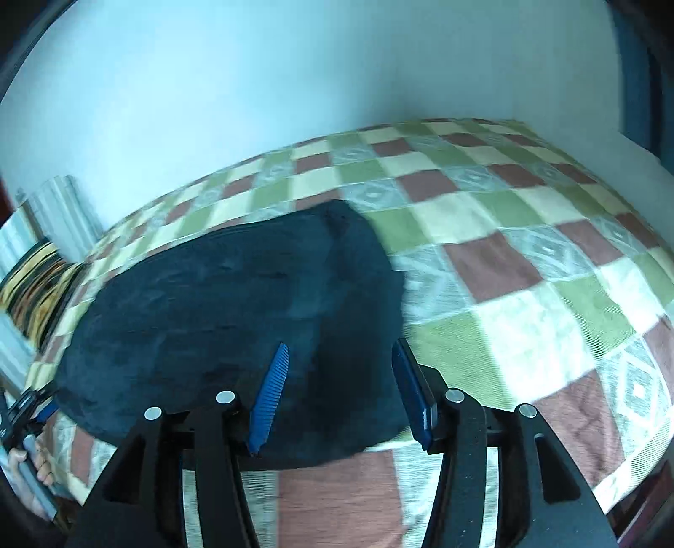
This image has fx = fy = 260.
Q1. Which sits further from the lens, pixel (314, 136) or pixel (487, 380)?
A1. Pixel (314, 136).

Q2. What's the distance to pixel (449, 216) from the camera position, in cm?
A2. I'd estimate 33.6 cm.

Q3. Note to self: check how much farther pixel (534, 250) is from the camera than pixel (301, 353). (Unit: cm)
A3. About 4.2 cm.

Q4. What distance separates pixel (351, 448) from the camera, in cm?
A4. 16.1 cm from the camera.

Q5. How far does the camera sit from pixel (393, 206), in cm?
A5. The camera is 38.2 cm from pixel (393, 206).

